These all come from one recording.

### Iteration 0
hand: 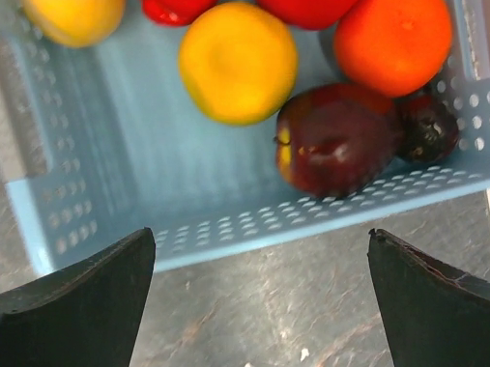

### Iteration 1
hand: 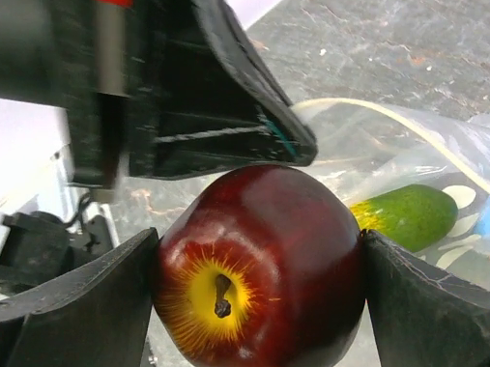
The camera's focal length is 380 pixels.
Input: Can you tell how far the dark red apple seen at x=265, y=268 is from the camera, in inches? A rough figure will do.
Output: Approximately 4 in.
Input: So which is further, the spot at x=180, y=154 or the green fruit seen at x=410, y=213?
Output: The green fruit seen at x=410, y=213.
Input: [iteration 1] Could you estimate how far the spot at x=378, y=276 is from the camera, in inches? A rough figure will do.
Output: Approximately 5 in.
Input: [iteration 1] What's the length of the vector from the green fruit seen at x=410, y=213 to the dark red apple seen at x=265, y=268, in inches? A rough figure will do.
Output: Approximately 9 in.
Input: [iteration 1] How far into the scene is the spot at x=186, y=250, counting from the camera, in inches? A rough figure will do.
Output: Approximately 5 in.
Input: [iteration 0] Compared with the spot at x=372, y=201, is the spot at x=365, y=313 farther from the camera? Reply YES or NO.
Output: YES.
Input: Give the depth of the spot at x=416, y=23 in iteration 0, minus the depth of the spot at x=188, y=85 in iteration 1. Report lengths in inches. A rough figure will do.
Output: 4 in.
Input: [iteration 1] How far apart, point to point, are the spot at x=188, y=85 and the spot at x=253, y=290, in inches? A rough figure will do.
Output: Approximately 3 in.
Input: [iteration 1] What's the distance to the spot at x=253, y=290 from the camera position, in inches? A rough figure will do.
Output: Approximately 4 in.
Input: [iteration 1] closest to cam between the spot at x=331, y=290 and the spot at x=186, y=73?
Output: The spot at x=331, y=290.
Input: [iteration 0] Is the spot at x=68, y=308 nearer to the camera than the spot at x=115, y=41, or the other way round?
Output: The spot at x=68, y=308.
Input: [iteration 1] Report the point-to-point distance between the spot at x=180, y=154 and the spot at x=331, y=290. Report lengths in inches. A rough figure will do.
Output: Approximately 3 in.
